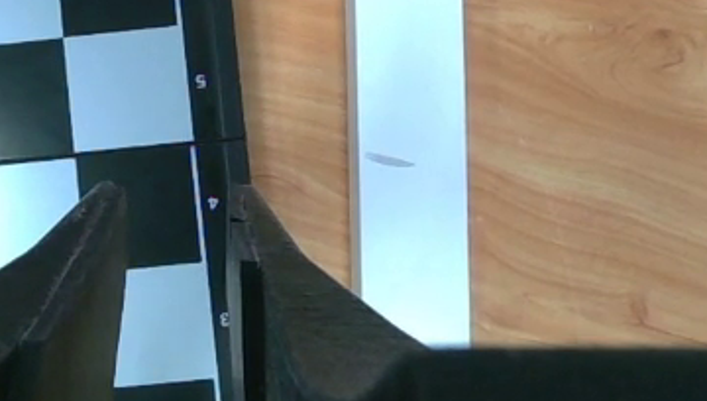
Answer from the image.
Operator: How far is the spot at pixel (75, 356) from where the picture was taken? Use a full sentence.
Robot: Looking through the camera, the spot at pixel (75, 356) is about 9.4 cm away.
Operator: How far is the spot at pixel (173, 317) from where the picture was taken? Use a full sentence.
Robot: Looking through the camera, the spot at pixel (173, 317) is about 23.1 cm away.
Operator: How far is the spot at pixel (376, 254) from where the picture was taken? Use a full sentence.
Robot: Looking through the camera, the spot at pixel (376, 254) is about 23.4 cm away.
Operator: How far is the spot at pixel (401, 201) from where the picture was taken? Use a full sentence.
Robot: Looking through the camera, the spot at pixel (401, 201) is about 23.4 cm away.
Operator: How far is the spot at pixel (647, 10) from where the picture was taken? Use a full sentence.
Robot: Looking through the camera, the spot at pixel (647, 10) is about 25.9 cm away.
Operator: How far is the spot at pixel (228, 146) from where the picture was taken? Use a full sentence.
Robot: Looking through the camera, the spot at pixel (228, 146) is about 22.9 cm away.
